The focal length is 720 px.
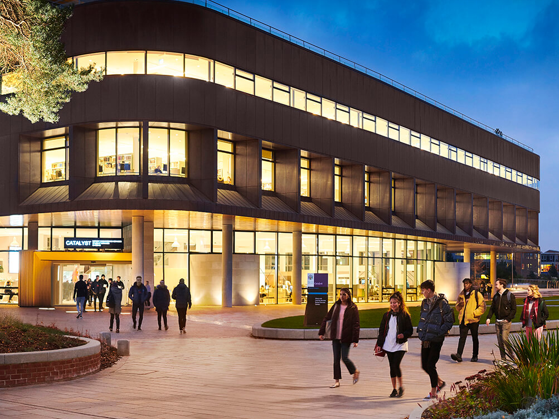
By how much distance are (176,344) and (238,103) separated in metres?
18.0

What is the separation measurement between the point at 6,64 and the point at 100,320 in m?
13.8

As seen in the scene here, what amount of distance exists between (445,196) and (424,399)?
150ft

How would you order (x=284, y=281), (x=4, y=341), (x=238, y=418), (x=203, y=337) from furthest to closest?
(x=284, y=281) → (x=203, y=337) → (x=4, y=341) → (x=238, y=418)

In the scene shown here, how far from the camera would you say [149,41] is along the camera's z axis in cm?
3441

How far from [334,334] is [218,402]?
265 centimetres

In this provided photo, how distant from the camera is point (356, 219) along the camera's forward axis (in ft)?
144

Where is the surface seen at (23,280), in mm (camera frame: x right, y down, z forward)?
(-13241, 3683, 37766)

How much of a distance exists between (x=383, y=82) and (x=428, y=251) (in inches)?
607

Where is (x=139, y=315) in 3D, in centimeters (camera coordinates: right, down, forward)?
(-523, 396, 2704)

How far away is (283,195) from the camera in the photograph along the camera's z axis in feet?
131

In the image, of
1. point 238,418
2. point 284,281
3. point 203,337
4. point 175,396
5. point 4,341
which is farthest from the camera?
point 284,281

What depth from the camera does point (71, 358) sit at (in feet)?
44.5

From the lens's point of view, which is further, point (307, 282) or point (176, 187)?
point (176, 187)

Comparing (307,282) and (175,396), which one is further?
(307,282)

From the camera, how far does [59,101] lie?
769 inches

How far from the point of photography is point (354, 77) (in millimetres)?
44686

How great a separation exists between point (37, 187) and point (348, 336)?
28033mm

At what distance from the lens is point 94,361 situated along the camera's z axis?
47.4 ft

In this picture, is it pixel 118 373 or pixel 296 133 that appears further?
pixel 296 133

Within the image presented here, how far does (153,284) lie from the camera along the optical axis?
36.7 m

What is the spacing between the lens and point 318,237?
1755 inches

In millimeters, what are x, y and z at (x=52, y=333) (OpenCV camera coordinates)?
(-4910, 2689, 15765)
